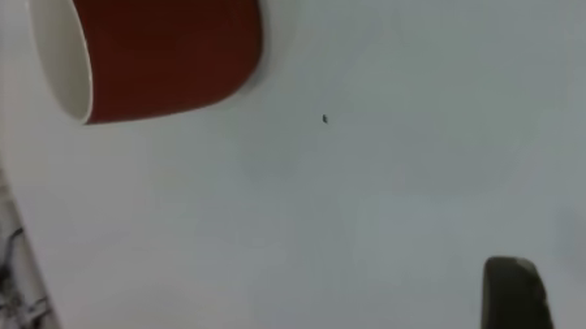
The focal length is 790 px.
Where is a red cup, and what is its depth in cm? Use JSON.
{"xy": [146, 13], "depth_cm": 35.5}
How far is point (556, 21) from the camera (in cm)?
26.0
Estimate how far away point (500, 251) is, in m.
0.306
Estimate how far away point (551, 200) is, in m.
0.280
